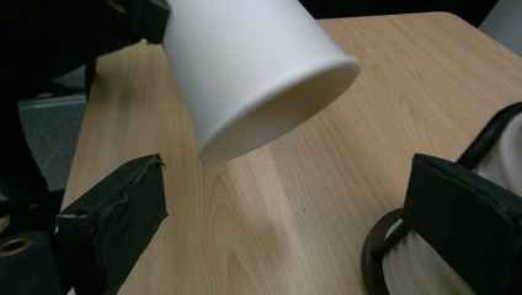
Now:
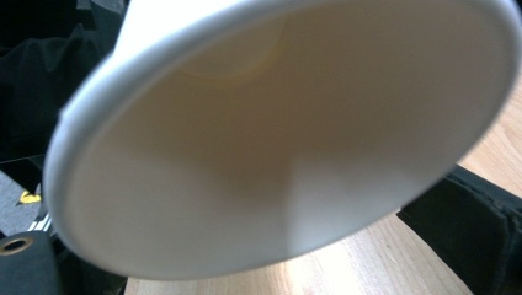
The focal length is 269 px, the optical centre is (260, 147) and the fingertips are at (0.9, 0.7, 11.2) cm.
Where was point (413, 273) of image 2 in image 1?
[320, 232]
